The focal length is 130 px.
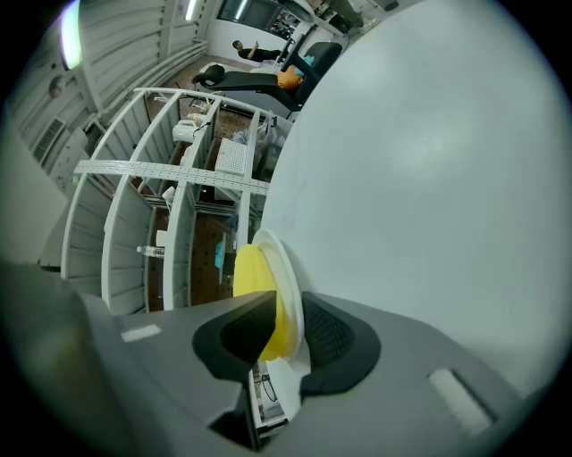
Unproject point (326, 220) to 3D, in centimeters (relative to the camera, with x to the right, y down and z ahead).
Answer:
(3.1, -0.5, 10.5)

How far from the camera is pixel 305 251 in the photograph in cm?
12.0

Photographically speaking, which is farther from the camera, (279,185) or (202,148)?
(202,148)

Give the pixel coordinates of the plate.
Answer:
[286,269]

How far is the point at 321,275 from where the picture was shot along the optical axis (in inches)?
4.08

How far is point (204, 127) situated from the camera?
2.629 feet

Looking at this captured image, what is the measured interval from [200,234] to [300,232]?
140.6cm

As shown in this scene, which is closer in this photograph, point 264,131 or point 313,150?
point 313,150

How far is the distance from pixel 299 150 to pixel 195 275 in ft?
4.697

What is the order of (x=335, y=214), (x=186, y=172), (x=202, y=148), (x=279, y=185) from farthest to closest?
1. (x=202, y=148)
2. (x=186, y=172)
3. (x=279, y=185)
4. (x=335, y=214)

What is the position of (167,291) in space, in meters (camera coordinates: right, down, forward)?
(-0.623, 0.336, 0.525)

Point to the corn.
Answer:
(252, 279)

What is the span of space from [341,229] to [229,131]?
2219mm

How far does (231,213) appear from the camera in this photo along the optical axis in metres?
1.330

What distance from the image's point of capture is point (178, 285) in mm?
742

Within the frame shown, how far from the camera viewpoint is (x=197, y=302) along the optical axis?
105.5 cm

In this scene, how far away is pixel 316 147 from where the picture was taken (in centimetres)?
12.0

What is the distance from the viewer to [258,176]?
1203 millimetres

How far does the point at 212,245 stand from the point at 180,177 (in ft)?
2.504
